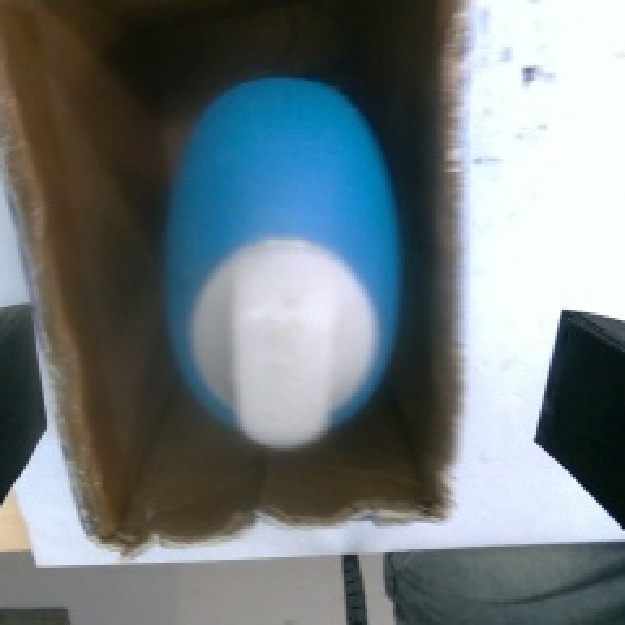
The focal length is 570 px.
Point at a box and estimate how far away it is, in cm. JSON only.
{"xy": [105, 71], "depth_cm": 19.1}
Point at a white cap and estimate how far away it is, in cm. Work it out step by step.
Position in the image: (285, 337)
Edges: (216, 270), (347, 400)
Apparent size = √((347 − 216)² + (400 − 270)²) = 185 px
Actual size ≈ 3.2 cm
Depth = focal length × actual size ÷ apparent size = 570 × 3.2 ÷ 185 = 9.9 cm
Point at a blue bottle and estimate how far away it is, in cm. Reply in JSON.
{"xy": [282, 235], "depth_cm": 10.0}
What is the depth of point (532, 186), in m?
0.269
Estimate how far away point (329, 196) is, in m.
0.108
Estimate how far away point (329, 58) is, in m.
0.257
